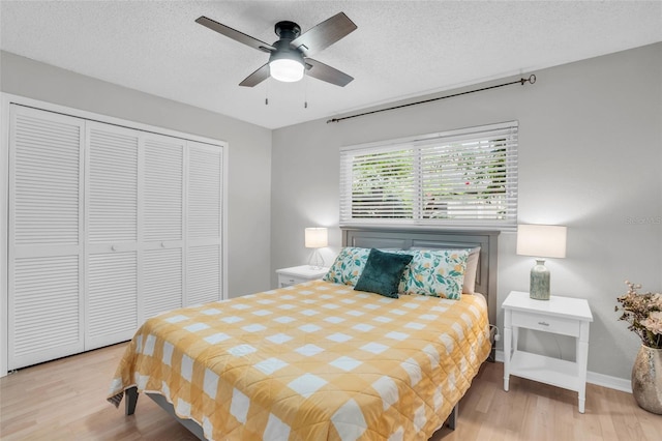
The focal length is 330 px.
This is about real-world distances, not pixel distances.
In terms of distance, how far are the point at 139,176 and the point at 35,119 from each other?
90 cm

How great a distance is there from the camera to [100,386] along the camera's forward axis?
8.27ft

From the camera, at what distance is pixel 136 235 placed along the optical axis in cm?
342

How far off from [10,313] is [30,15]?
2.25m

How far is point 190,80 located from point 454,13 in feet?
7.69

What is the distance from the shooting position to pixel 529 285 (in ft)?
9.25

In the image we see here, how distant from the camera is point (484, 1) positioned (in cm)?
195

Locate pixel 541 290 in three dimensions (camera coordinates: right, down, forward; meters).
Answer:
(1.62, 0.54, 2.53)

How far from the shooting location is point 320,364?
4.79 feet

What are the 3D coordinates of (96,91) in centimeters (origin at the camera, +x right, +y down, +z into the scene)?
(-222, -122, 312)

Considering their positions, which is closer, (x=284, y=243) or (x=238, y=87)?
(x=238, y=87)

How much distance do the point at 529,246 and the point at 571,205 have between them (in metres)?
0.54

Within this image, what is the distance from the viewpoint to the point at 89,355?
3053 mm

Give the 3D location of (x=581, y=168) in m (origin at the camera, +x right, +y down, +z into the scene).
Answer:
(1.99, -0.41, 2.62)

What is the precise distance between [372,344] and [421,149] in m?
2.33

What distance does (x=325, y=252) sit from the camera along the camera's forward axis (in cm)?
426

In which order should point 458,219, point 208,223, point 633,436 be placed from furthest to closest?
point 208,223 → point 458,219 → point 633,436

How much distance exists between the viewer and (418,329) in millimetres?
1936

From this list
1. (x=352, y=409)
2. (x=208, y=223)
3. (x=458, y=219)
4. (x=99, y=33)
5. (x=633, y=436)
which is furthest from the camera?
(x=208, y=223)

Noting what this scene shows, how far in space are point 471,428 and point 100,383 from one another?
2.71m

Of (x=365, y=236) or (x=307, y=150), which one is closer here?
(x=365, y=236)

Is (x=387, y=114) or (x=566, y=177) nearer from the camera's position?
(x=566, y=177)

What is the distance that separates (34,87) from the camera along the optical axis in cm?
277
